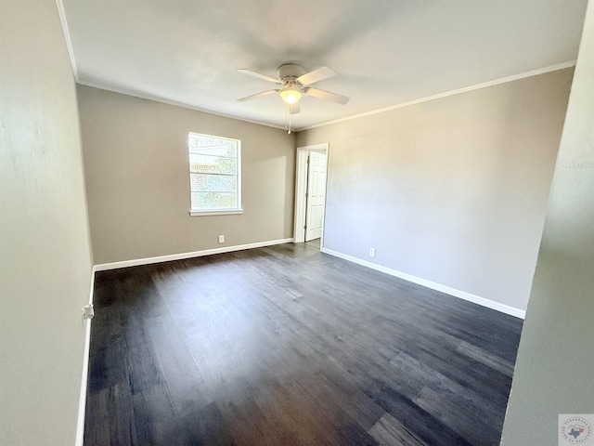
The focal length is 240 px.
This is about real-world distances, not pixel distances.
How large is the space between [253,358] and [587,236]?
1.88 m

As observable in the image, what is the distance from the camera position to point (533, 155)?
231 centimetres

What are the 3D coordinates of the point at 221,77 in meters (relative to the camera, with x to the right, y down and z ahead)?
(-0.82, -1.58, 2.58)

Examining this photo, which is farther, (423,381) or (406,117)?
(406,117)

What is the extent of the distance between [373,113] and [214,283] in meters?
3.35

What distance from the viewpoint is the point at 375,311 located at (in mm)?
2518

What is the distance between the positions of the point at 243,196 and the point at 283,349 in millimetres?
3196

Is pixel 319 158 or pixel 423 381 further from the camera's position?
pixel 319 158

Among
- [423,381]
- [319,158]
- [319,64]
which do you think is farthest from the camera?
[319,158]

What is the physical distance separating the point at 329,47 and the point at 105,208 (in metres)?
3.36

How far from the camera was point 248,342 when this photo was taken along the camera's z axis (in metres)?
1.95

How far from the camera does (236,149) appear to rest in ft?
14.4

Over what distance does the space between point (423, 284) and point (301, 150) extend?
11.2 feet

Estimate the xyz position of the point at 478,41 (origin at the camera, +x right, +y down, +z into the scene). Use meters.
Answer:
(1.39, -1.39, 1.81)

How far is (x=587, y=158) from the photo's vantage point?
0.44m

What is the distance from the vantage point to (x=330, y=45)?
1.91 metres

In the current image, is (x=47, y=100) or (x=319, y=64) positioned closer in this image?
(x=47, y=100)

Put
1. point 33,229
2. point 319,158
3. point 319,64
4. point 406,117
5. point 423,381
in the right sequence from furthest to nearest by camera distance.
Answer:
1. point 319,158
2. point 406,117
3. point 319,64
4. point 423,381
5. point 33,229

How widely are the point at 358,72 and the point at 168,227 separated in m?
3.40

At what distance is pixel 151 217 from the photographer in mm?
3598

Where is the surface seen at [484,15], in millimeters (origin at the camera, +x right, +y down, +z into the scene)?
(1216, -1349, 1540)

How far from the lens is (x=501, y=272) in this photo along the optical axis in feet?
8.44

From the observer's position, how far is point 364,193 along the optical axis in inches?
152
